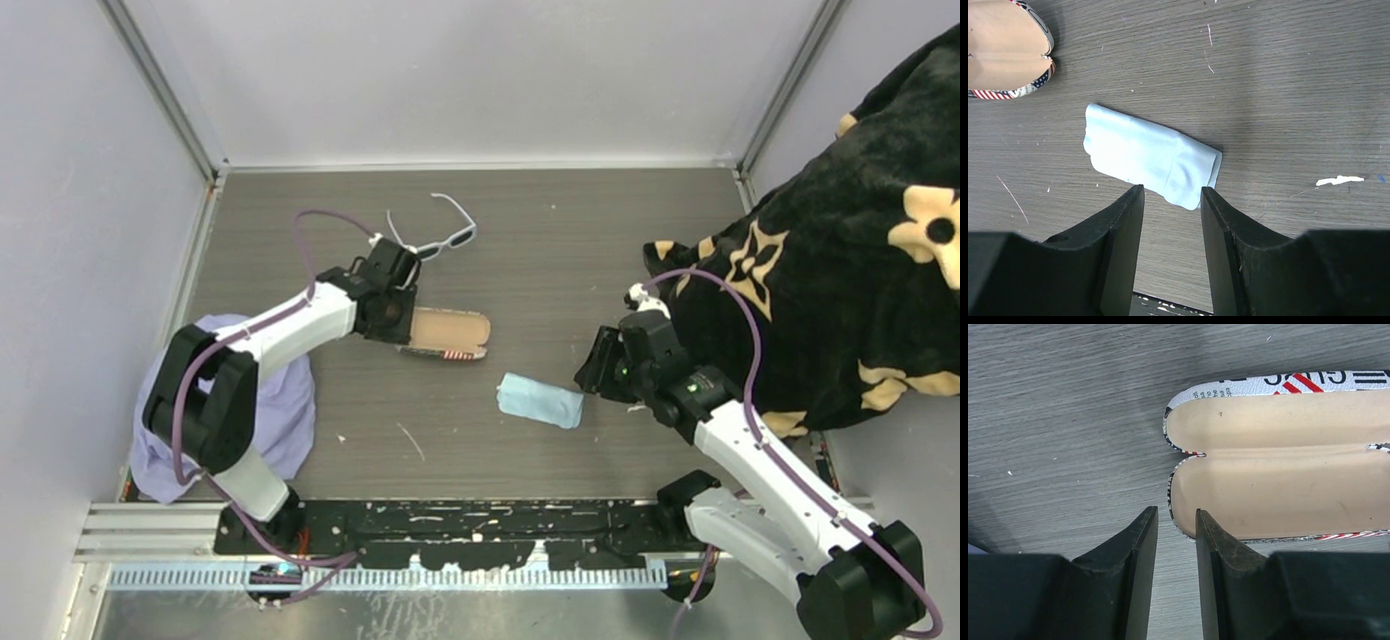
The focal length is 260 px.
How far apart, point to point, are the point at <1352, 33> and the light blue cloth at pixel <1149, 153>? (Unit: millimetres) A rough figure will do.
180
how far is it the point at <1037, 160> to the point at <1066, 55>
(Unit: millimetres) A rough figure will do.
132
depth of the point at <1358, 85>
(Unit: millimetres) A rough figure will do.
175
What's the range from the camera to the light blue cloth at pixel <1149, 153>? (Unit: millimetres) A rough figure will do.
249
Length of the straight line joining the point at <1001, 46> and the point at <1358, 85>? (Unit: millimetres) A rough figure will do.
349
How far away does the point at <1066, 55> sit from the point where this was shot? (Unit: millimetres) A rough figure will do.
265
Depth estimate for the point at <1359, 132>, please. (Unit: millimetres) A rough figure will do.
181
